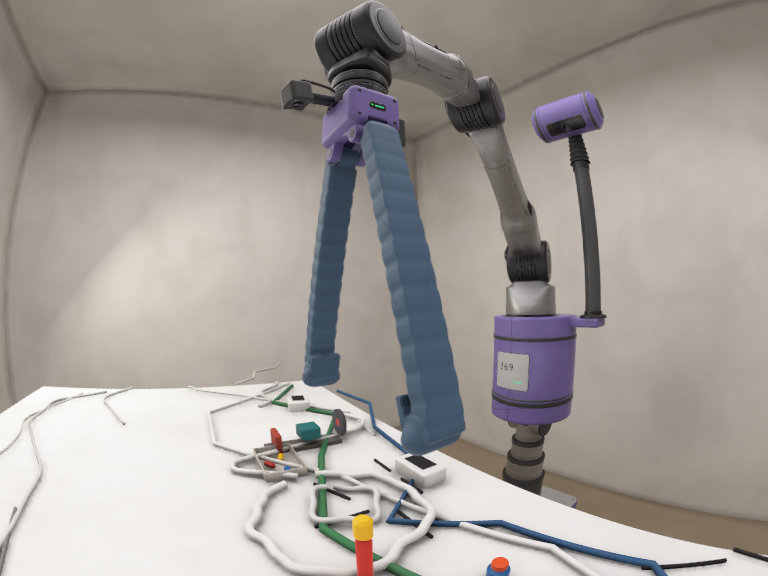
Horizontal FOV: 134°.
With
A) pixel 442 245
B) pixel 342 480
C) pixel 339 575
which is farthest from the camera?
pixel 442 245

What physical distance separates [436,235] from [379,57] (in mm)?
2428

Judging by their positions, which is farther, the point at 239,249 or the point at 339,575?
the point at 239,249

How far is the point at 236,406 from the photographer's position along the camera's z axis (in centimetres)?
98.9

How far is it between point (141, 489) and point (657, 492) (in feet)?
6.932

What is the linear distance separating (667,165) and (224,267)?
105.00 inches

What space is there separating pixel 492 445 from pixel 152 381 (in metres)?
2.364

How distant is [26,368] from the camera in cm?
117.6

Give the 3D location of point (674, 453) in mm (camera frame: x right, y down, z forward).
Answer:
(1452, 827, 1038)

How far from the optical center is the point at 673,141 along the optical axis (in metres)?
1.081

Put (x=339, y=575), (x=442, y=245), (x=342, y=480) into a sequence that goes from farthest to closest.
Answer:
(x=442, y=245), (x=342, y=480), (x=339, y=575)

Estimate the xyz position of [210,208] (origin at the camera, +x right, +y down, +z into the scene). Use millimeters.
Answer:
(-1164, -533, 1957)

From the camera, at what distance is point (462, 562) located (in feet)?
1.077

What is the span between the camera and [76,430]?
0.553 meters

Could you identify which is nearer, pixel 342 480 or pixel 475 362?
pixel 342 480

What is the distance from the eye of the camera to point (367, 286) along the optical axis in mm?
2590

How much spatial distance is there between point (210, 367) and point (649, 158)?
9.410 ft

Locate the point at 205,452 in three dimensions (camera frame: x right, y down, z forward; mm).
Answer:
(-419, 386, 629)

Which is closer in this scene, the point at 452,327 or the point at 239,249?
the point at 239,249

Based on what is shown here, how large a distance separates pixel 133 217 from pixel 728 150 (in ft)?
10.964

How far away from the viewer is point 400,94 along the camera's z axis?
6.993 feet

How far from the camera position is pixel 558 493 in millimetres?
1104

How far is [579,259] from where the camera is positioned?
5.328ft
